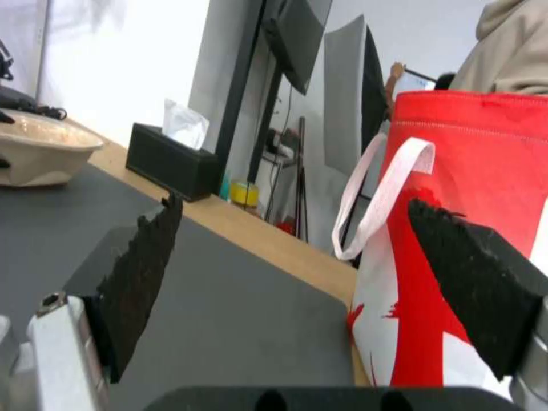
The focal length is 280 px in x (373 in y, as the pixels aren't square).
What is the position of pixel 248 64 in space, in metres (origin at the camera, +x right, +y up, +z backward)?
(-0.090, 0.363, -0.955)

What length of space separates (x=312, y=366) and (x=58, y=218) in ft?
1.38

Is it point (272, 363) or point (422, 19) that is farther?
point (422, 19)

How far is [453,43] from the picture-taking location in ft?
8.31

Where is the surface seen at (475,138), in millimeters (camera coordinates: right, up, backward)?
(168, 42, -228)

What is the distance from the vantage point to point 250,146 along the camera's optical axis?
145.6 centimetres

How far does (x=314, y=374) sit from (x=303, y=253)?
373 mm

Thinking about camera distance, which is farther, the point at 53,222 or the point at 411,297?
the point at 53,222

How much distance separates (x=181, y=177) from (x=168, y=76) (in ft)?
1.01

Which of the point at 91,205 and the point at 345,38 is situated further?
the point at 345,38

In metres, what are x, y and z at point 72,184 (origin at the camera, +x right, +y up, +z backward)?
(-0.395, 0.031, -0.539)

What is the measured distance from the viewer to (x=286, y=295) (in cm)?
50.2

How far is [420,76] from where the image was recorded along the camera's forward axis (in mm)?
2452

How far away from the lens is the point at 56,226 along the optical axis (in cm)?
41.4

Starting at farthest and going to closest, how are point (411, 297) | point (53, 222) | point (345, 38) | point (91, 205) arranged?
1. point (345, 38)
2. point (91, 205)
3. point (53, 222)
4. point (411, 297)

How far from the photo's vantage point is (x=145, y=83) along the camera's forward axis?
0.88 m

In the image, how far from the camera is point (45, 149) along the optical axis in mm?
413

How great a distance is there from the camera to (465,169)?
0.765 feet

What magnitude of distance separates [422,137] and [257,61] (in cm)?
102.1

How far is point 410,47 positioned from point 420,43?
93 mm

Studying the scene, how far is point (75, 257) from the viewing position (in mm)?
374

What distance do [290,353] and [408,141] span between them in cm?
25.6

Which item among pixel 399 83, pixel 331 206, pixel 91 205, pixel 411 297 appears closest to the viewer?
pixel 411 297
